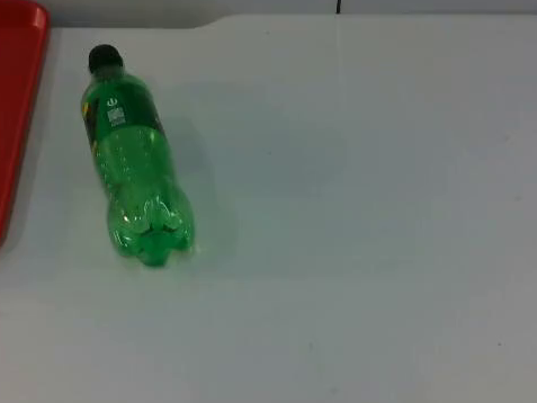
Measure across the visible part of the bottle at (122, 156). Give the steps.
Actual span ≈ 5.6 cm
Endpoints: (96, 163), (168, 146)
Span in pixels = √((168 − 96)² + (163 − 146)²) = 74 px
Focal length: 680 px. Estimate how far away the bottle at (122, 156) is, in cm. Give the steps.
Distance from the camera = focal length × actual span / span in pixels = 680 × 5.6 / 74 = 51.5 cm
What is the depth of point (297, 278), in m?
0.50
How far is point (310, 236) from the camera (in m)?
0.52
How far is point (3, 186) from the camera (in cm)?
55.5
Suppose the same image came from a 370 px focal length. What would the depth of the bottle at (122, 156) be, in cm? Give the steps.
Distance from the camera = focal length × actual span / span in pixels = 370 × 5.6 / 74 = 28.0 cm
